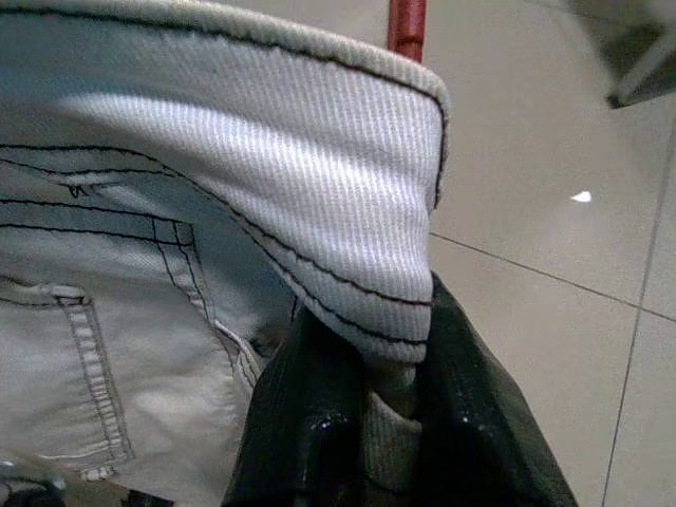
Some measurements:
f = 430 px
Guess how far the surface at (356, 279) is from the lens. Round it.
2 in
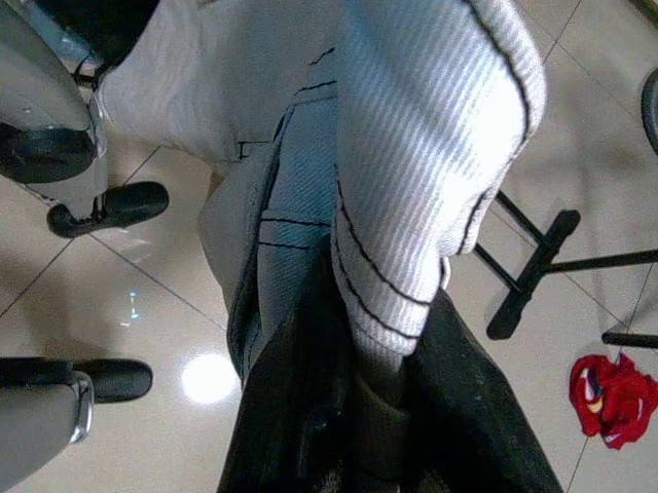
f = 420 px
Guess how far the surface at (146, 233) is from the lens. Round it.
28 in
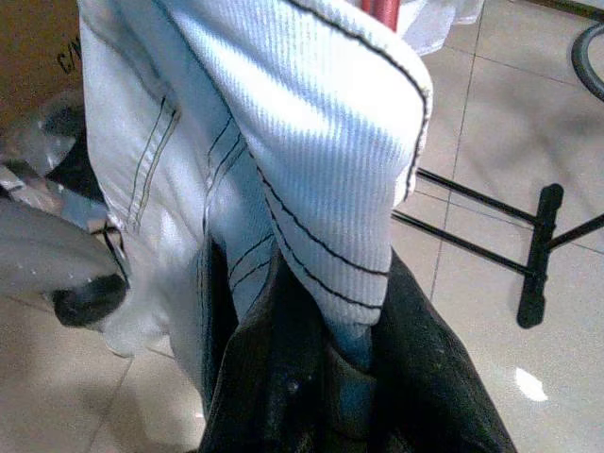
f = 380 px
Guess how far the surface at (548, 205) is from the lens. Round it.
35 in
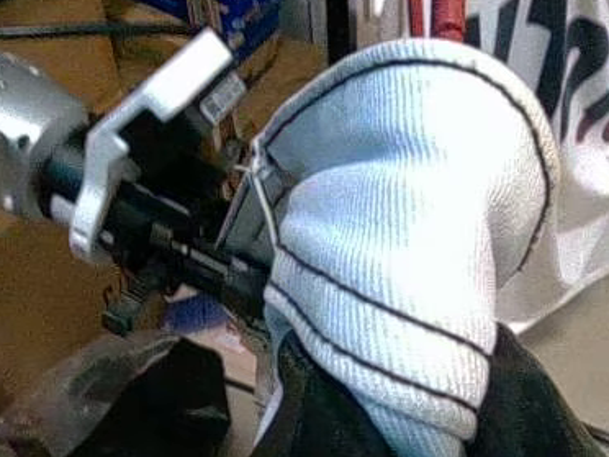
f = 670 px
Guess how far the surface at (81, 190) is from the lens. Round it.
12 in
